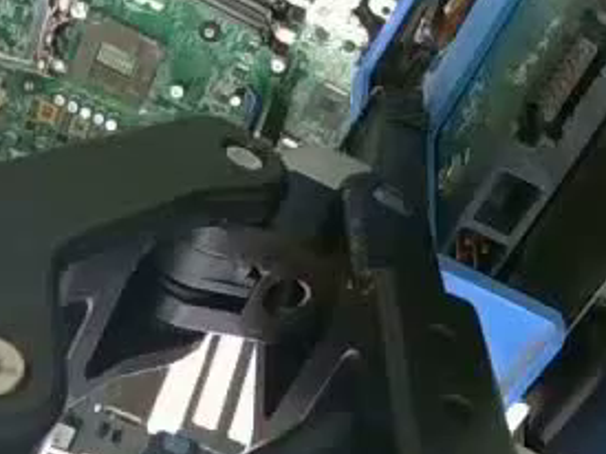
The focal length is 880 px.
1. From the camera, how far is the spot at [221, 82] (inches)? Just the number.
18.8
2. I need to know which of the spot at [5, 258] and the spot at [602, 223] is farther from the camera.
spot at [602, 223]
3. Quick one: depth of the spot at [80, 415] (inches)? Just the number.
17.5
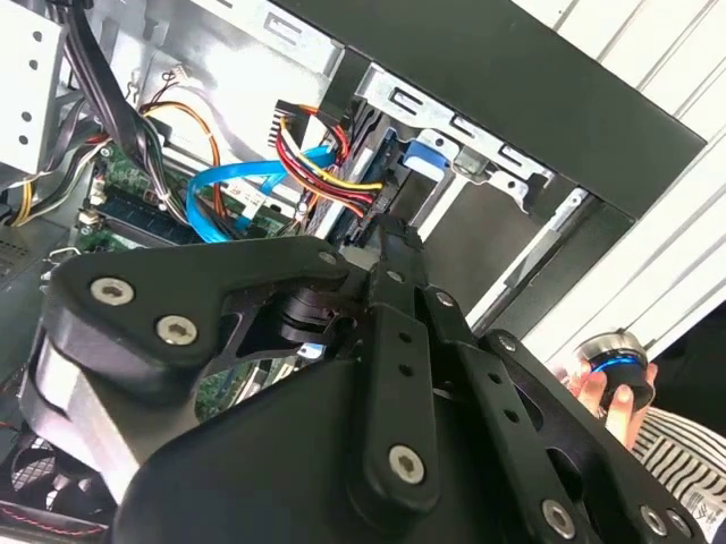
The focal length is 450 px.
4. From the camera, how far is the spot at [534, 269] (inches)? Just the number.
7.5
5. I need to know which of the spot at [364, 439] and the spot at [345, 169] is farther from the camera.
spot at [345, 169]
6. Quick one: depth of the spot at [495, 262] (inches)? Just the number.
9.6
